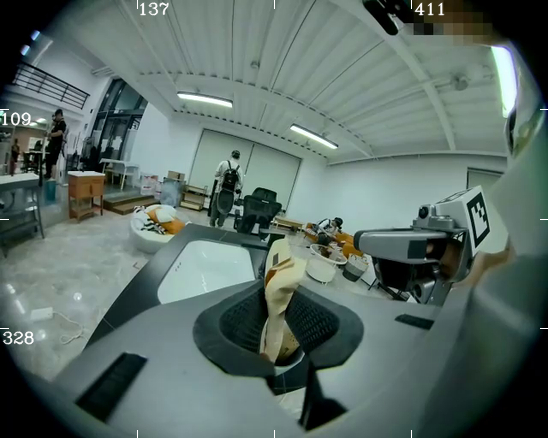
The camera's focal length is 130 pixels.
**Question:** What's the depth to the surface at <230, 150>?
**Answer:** In this image, the depth of the surface at <230, 150> is roughly 3.99 meters.

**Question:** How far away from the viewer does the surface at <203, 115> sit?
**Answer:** The distance between the lens and the surface at <203, 115> is 3.26 meters.

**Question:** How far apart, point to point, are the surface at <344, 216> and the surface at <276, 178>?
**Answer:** The 3D distance between the surface at <344, 216> and the surface at <276, 178> comes to 2.61 meters.

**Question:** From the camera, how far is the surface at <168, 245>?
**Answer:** The distance from the camera to the surface at <168, 245> is 0.47 meters.

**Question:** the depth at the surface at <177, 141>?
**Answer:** From the viewpoint of this photo, the surface at <177, 141> is 3.31 meters away.

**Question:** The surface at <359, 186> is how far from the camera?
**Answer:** The surface at <359, 186> lies at roughly 3.21 meters from the camera.

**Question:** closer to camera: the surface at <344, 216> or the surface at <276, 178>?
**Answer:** The nearer to the camera, of the surface at <344, 216> and the surface at <276, 178>, is the surface at <344, 216>.

